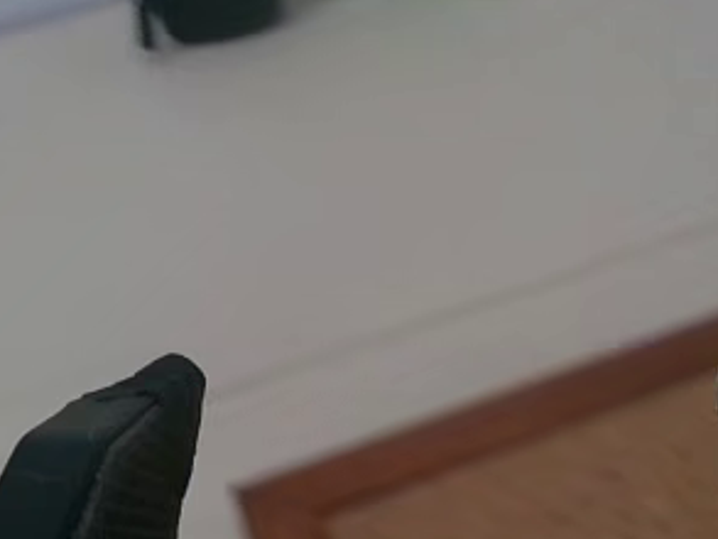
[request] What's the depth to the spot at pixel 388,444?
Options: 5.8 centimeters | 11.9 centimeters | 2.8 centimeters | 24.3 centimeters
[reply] 24.3 centimeters
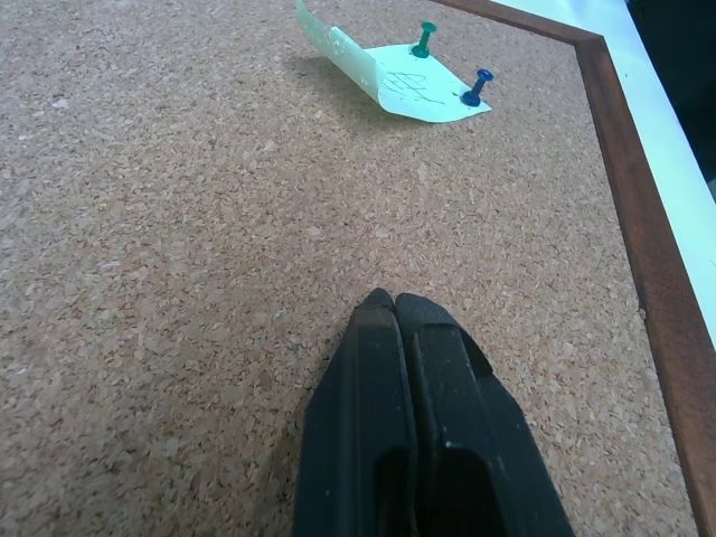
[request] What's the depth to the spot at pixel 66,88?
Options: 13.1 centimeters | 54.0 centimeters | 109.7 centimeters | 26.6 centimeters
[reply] 13.1 centimeters
